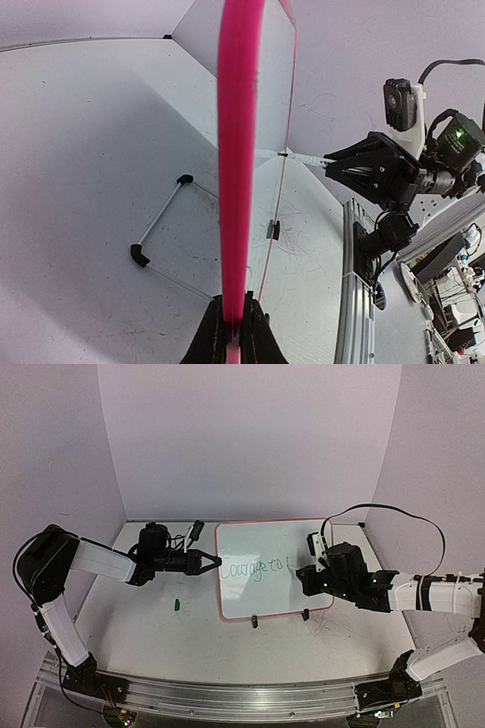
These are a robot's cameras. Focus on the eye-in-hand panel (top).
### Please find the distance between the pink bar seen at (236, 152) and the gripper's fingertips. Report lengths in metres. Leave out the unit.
0.074

